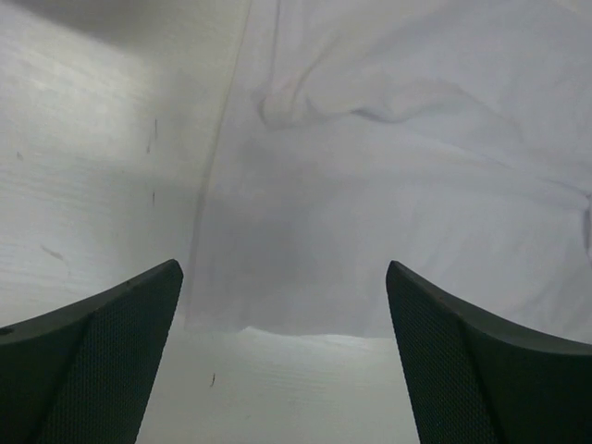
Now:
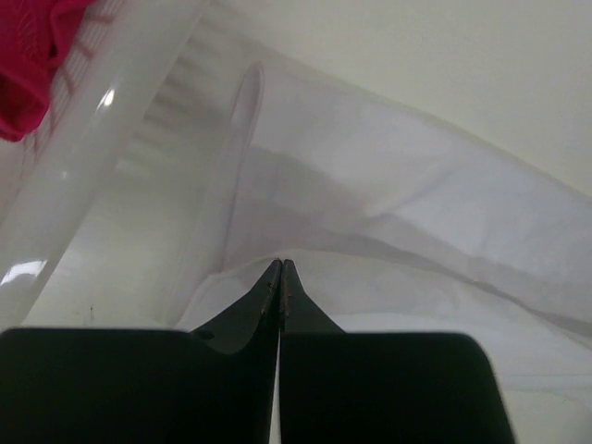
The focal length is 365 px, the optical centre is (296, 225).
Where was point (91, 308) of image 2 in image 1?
[154, 121]
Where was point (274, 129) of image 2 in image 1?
out of view
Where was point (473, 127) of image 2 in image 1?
out of view
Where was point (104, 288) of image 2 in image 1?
[166, 99]
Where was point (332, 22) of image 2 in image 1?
out of view
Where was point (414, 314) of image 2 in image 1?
[454, 153]
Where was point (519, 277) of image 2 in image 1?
[552, 124]
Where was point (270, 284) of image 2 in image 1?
on the gripper
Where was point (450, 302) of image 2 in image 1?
[488, 143]
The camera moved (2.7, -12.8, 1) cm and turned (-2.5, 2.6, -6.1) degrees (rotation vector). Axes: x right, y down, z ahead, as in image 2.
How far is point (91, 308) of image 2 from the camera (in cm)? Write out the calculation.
In image 1: (154, 121)
Lens distortion: small
Without the rotation = (154, 121) rotated by (2.5, -2.6, 6.1) degrees = (146, 85)
Disparity in y = 85 - 308 = -223 px
Pixels from centre = 85 - 225 = -140 px
Depth = (focal length * move down - pixels from centre * move ahead) / disparity = (365 * (-12.8) - (-140) * 1) / (-223) = (-4672 - (-140)) / (-223) = -4532 / (-223) = 20.3 cm
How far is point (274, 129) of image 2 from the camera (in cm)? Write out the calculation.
In image 1: out of view, so can't triangulate
Depth ~ 20.2 cm
